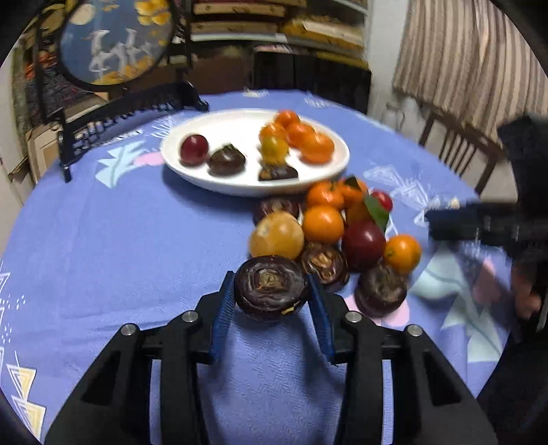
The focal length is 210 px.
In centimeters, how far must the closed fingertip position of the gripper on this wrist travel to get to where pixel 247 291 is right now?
2.7

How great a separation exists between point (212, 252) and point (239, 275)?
6.6 centimetres

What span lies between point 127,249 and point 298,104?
0.581 m

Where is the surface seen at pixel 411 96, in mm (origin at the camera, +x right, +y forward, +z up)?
(1039, 1074, 953)

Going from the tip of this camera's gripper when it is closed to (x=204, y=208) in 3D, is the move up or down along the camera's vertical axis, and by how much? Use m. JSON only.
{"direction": "up", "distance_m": 0.052}

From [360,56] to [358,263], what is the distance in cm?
187.1

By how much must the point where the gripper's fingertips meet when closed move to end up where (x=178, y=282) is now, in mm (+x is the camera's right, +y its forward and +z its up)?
(-71, 16, -9)

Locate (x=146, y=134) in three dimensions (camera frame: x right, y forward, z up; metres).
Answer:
(-0.264, 0.360, 0.193)

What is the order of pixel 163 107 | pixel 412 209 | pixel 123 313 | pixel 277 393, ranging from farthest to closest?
pixel 163 107 → pixel 412 209 → pixel 123 313 → pixel 277 393

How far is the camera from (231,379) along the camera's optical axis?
0.101 meters

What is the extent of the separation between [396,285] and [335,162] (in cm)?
18.5

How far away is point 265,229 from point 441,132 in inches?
60.61

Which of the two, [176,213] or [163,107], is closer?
[176,213]

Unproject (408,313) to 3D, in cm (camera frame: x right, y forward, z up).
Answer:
(11.3, 13.4, -7.2)

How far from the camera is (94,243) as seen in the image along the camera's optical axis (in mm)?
160

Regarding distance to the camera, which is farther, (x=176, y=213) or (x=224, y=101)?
(x=224, y=101)

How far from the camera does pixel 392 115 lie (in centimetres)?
117.1

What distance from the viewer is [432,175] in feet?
1.028

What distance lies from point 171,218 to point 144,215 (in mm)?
35

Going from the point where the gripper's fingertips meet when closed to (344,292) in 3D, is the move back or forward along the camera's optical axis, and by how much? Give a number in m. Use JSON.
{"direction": "forward", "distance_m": 0.019}

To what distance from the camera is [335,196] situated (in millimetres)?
190

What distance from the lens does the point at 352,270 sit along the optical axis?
159 millimetres

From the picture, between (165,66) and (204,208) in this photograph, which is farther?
(165,66)

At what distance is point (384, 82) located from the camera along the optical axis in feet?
3.987

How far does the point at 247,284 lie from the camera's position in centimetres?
10.8

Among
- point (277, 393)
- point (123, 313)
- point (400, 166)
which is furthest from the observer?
point (400, 166)

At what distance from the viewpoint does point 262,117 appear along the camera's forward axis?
0.356 m
